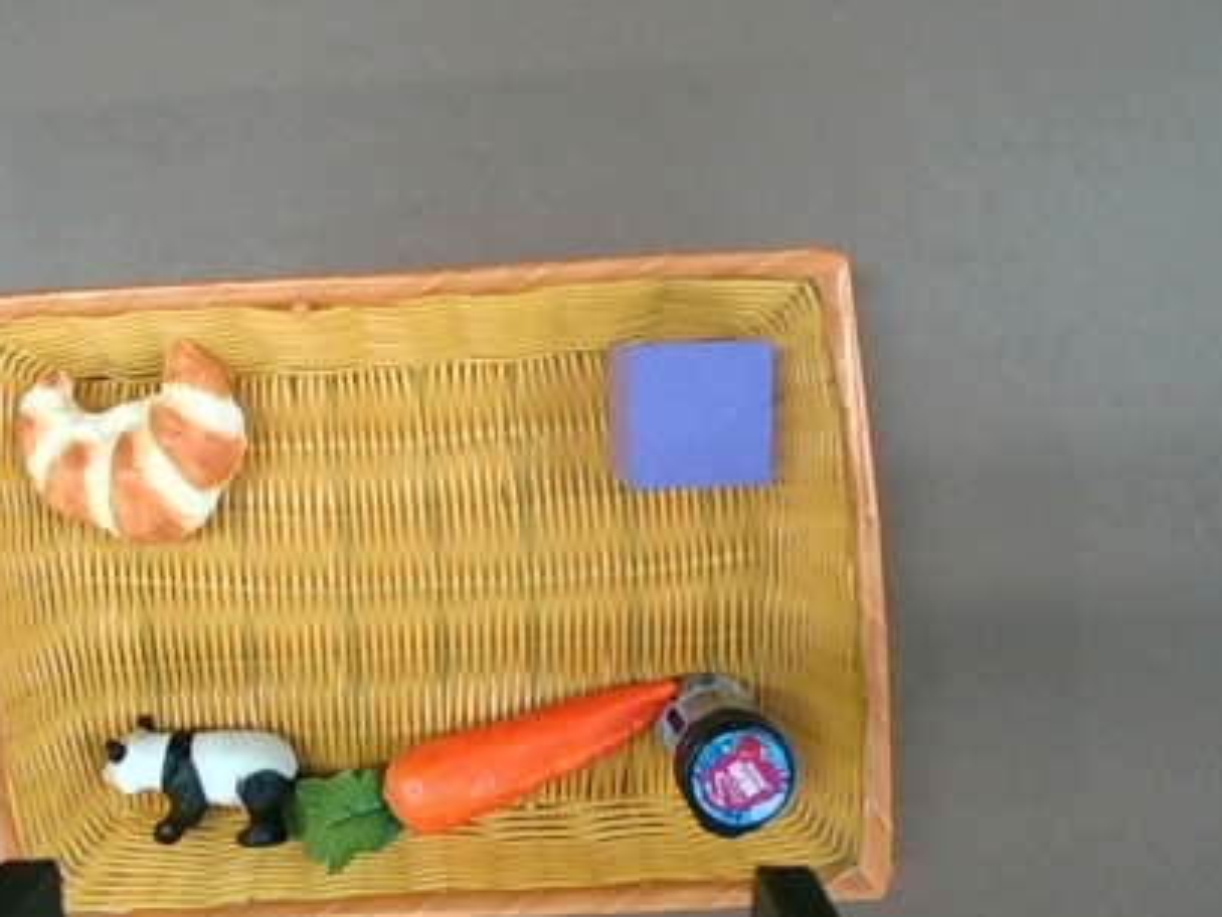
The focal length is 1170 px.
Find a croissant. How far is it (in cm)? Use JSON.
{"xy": [140, 466], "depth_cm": 50.7}
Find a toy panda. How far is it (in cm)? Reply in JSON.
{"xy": [206, 767], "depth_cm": 53.6}
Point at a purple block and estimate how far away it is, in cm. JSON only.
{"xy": [689, 405], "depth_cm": 48.9}
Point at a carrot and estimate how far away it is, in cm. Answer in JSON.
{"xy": [454, 779], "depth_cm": 53.5}
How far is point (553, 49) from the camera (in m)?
0.542
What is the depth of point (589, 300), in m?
0.505
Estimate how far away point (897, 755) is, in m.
0.572
